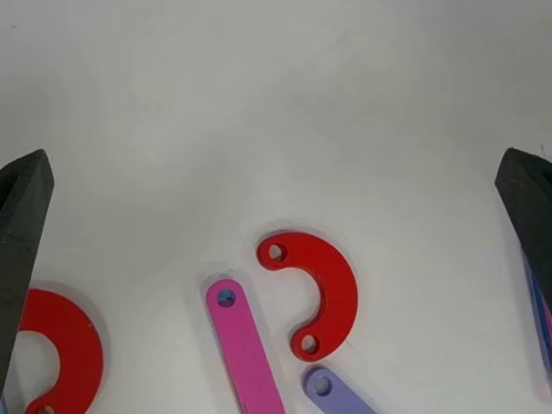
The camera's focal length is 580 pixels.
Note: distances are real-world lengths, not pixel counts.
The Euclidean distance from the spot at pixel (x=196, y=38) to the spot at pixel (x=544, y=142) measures 22.0 centimetres.
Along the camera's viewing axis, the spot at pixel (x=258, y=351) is 28.8 centimetres out.
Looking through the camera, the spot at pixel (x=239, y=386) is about 28.3 centimetres away.
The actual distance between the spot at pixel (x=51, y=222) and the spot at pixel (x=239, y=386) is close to 12.5 centimetres.
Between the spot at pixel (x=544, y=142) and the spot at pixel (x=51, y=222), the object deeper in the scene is the spot at pixel (x=544, y=142).
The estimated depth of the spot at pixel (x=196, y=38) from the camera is 31.8 centimetres.
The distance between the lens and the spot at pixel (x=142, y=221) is 29.5 centimetres.
